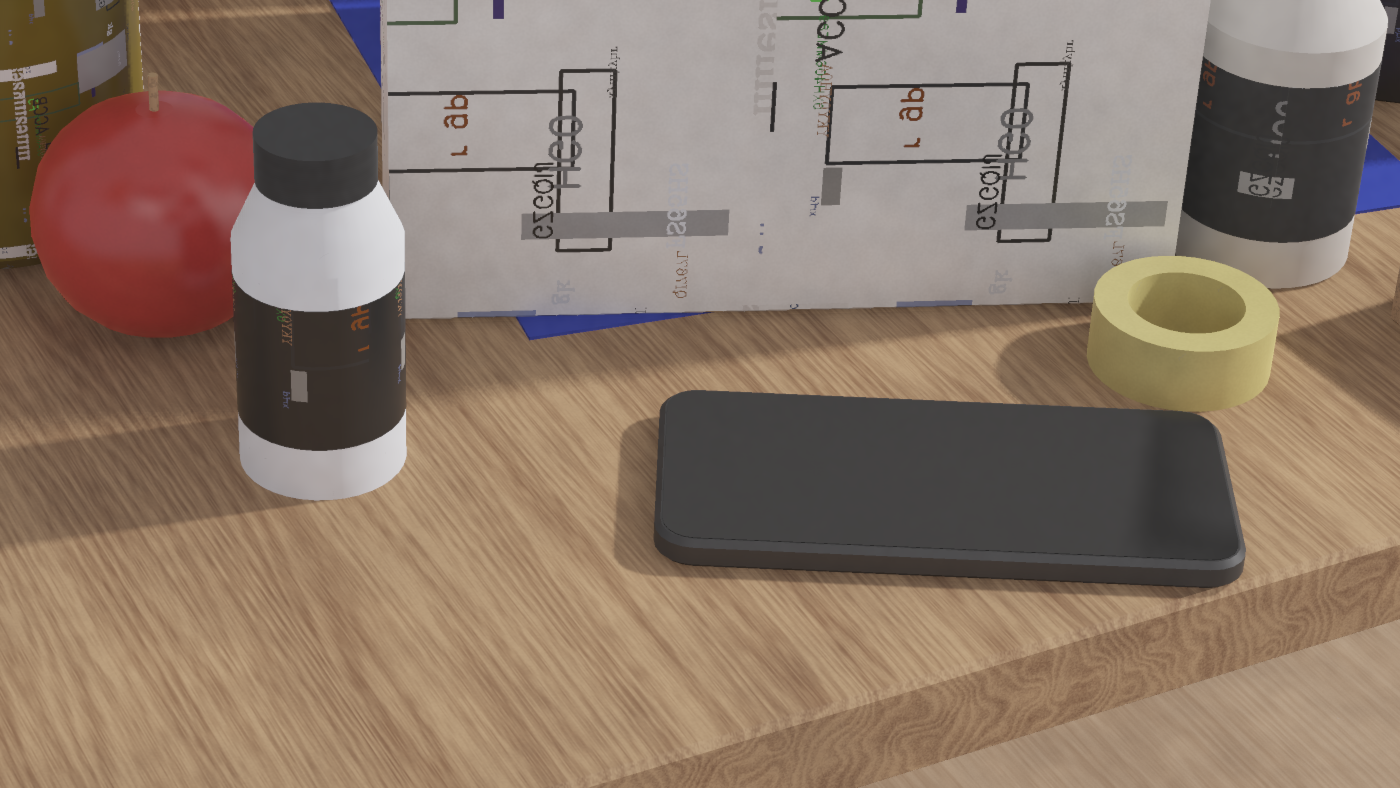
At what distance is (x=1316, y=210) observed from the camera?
2.972ft

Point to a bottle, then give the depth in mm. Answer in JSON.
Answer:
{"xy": [319, 309], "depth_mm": 781}

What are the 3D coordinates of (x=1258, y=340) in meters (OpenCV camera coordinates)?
(0.149, -0.014, 0.859)

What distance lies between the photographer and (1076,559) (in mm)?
791

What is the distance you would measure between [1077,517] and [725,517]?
3.46 inches

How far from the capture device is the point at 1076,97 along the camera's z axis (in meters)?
0.869

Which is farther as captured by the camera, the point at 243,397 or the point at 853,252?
the point at 853,252

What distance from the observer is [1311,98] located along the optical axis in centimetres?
88.5

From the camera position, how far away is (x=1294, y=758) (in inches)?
76.63

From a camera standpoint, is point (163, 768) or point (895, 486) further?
point (895, 486)

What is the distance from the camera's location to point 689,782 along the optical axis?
2.426ft

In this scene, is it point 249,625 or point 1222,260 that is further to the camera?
point 1222,260

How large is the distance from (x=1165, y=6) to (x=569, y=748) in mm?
269

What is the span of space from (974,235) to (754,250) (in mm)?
61

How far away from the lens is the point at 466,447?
2.737 ft

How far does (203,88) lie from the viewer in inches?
39.17

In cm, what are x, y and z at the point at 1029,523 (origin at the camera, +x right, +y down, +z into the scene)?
(8.2, 3.2, 80.1)

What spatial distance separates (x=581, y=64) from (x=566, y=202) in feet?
0.136
